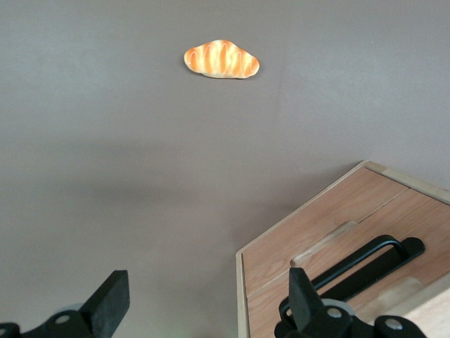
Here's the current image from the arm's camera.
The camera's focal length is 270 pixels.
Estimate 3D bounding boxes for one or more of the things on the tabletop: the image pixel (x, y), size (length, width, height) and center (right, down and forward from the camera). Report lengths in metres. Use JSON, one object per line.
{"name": "bread loaf", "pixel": [220, 58], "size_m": [0.131, 0.061, 0.025], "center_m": [-0.006, -0.198, 0.498]}

